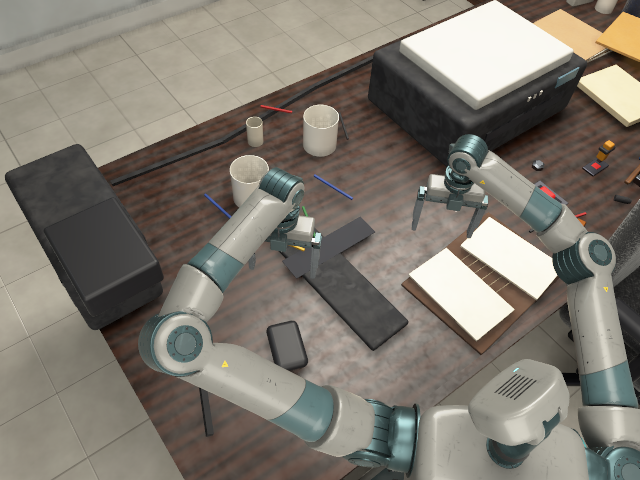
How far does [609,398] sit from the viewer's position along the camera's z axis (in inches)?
42.93

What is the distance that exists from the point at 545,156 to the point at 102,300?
61.75 inches

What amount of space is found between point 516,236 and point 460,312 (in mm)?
350

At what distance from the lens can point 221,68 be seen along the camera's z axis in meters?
3.457

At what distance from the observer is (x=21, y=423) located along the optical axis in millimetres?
2145

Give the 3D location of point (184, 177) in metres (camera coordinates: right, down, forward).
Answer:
(-0.454, -0.209, 1.901)

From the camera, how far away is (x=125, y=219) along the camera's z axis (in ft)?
4.375

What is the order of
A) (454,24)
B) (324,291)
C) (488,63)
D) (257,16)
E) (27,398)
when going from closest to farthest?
(324,291)
(488,63)
(454,24)
(27,398)
(257,16)

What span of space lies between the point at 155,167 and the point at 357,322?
2.864 feet

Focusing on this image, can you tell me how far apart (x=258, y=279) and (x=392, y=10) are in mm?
2889

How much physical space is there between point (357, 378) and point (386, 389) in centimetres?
8.1

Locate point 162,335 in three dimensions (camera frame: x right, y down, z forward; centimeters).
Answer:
(-24.3, 14.8, 87.7)

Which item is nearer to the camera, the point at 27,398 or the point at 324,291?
the point at 324,291

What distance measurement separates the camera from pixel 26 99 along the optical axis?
321.9 centimetres

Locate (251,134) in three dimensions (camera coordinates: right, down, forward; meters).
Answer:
(-0.236, -0.363, 1.955)

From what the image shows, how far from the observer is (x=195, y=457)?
1367 millimetres

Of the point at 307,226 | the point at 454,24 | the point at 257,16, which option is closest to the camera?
the point at 307,226

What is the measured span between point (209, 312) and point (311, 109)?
46.49 inches

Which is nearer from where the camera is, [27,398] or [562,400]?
[562,400]

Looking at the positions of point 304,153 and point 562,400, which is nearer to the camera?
point 562,400

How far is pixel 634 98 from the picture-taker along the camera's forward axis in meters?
2.180

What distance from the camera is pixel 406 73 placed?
1930 millimetres

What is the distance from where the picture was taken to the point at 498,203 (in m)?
1.890
